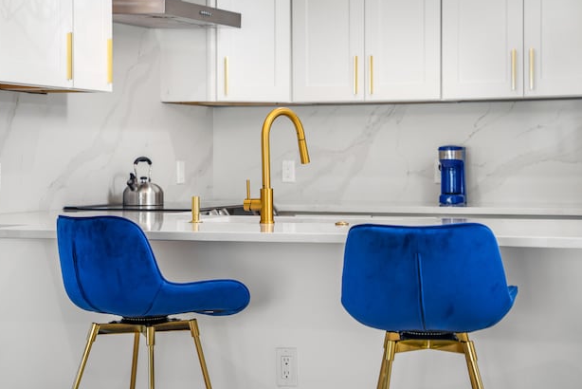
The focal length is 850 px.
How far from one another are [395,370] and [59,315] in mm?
1179

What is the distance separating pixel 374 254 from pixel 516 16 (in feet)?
8.36

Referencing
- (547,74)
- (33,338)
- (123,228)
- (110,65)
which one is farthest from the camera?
(547,74)

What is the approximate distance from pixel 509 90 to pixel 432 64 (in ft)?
1.33

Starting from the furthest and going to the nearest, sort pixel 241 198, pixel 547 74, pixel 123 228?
pixel 241 198
pixel 547 74
pixel 123 228

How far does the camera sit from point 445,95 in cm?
437

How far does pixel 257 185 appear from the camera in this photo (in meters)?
5.02

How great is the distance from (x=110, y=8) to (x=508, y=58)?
1.97 metres

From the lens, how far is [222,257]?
9.24ft

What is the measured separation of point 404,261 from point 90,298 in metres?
0.94

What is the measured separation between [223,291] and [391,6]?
2402mm

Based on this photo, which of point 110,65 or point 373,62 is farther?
point 373,62

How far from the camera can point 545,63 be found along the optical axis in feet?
13.8

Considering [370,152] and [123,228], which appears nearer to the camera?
[123,228]

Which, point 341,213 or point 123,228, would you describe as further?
point 341,213

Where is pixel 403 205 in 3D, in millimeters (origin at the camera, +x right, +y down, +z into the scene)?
(613, 60, 4661)

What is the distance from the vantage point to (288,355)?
278 centimetres

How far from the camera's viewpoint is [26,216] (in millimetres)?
3335

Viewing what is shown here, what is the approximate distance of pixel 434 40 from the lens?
4.36 m

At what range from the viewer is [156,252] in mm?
2877

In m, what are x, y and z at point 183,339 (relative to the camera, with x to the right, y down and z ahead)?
(-0.37, 0.49, 2.90)

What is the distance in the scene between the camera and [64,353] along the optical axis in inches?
117

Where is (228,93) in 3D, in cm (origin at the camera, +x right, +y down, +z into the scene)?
(-32, -53, 445)
